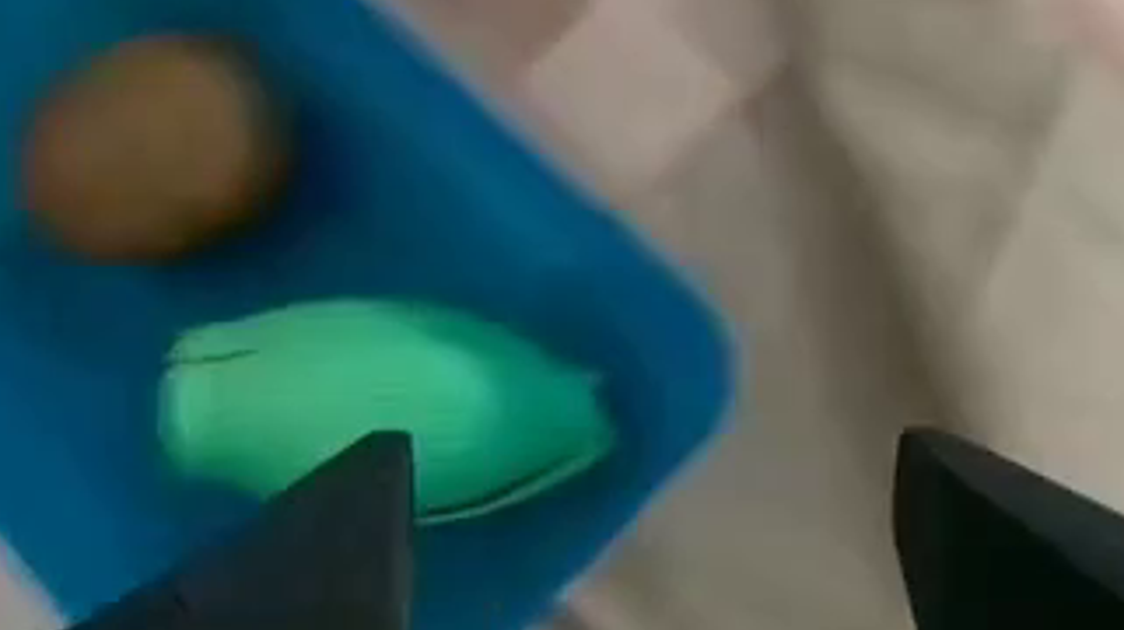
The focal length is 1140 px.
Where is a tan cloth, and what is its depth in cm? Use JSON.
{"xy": [1066, 285], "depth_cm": 24.5}
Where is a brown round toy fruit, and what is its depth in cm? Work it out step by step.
Pixel: (155, 141)
Opposite edges: (32, 216), (256, 93)
Apparent size = sqrt((256 - 32)**2 + (216 - 93)**2) = 256 px
Actual size ~ 5.5 cm
Distance from the camera = focal length * actual size / apparent size = 1140 * 5.5 / 256 = 24.5 cm
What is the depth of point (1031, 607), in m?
0.08
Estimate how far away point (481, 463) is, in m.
0.23
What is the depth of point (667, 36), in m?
0.28
